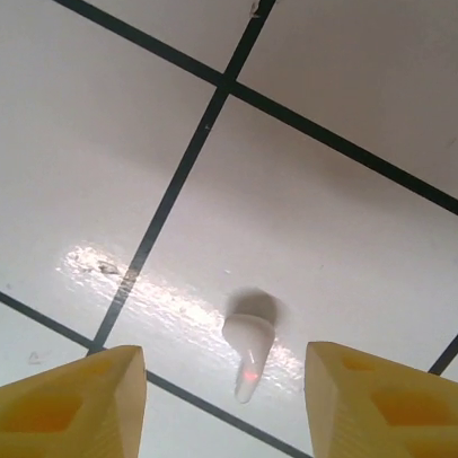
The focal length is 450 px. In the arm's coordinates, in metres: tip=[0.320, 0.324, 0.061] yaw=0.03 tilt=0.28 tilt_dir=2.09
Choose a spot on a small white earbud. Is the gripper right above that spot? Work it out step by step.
Small white earbud: pixel (249, 333)
Spot straight below the gripper: (244, 278)
Offset right in the image ≈ 0.001 m
Offset up in the image ≈ -0.018 m
Image right, in the arm's axes = (cos(yaw), sin(yaw)) = (cos(0.03), sin(0.03)) = (1.000, 0.030)
Image up, in the arm's axes = (-sin(yaw), cos(yaw)) = (-0.030, 1.000)
Move = offset right * image right + offset up * image up = 0.001 * (1.000, 0.030) + (-0.018) * (-0.030, 1.000) = (0.002, -0.018) m
Goal = tip + move = (0.320, 0.324) + (0.002, -0.018) = (0.322, 0.306) m
Distance to move = sqrt(0.002^2 + (-0.018)^2) = 0.018 m
Lined up (within 0.02 m)? 0.018 < 0.02, so yes
